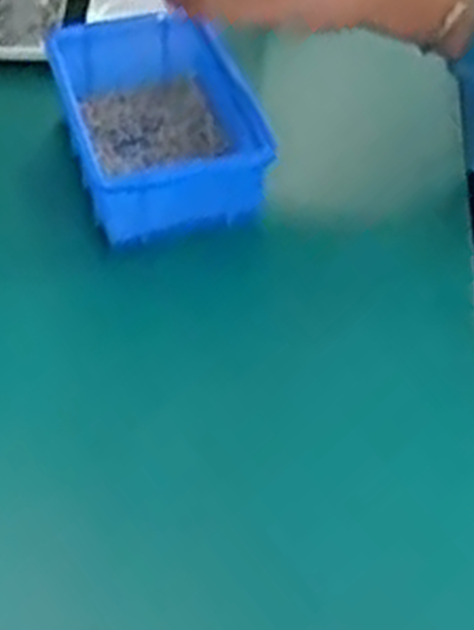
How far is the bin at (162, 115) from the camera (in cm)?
69.4
